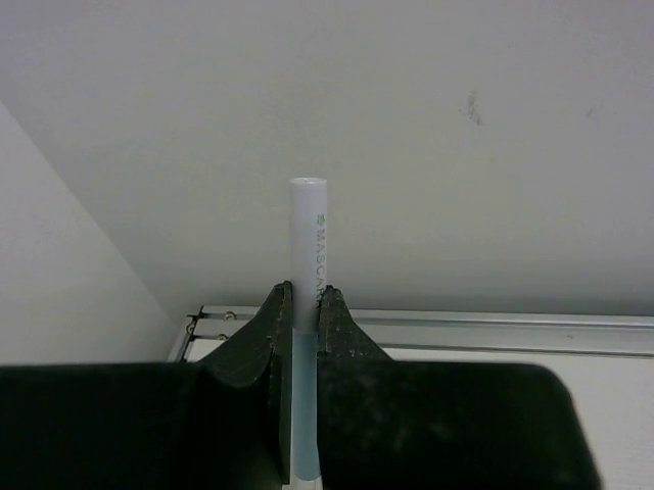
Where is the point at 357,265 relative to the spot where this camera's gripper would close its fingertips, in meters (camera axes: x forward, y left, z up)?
(0.268, -0.034, -0.003)

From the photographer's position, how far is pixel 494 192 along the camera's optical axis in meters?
0.330

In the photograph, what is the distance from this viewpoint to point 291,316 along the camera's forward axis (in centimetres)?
11.9

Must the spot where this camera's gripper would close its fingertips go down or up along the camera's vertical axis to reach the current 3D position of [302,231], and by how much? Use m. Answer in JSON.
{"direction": "up", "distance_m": 0.023}

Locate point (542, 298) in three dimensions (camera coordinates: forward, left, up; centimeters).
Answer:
(40.8, -21.7, -5.4)

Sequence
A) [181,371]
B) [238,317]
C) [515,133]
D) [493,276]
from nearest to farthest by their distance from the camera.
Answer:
[181,371] → [515,133] → [493,276] → [238,317]

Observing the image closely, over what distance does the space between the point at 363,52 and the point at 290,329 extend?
0.223 metres

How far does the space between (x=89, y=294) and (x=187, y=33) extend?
11.58 inches

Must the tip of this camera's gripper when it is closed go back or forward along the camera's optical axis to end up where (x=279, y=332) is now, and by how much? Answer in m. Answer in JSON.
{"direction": "back", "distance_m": 0.050}

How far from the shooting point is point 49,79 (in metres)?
0.316

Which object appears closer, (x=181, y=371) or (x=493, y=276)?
(x=181, y=371)

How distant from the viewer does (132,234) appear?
437 millimetres

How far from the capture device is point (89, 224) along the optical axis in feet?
1.392

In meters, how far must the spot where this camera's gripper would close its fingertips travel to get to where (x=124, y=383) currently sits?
0.117

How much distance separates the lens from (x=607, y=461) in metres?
0.296

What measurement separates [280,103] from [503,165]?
0.179 m

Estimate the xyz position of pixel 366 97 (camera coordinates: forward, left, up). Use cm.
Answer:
(28.9, -2.6, 10.7)

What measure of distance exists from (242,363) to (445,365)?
0.054 meters

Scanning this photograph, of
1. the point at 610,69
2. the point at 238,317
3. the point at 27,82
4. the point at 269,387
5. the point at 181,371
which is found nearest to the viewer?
the point at 181,371

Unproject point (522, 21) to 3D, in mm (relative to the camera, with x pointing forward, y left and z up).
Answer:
(241, -116, 136)

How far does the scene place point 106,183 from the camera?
1.276 ft

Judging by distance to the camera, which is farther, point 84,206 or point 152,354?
point 152,354

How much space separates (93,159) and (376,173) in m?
0.262

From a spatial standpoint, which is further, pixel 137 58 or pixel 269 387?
pixel 137 58

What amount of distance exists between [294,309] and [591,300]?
386mm

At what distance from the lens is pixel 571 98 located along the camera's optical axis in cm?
26.8

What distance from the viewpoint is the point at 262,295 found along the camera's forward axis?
47.3 cm
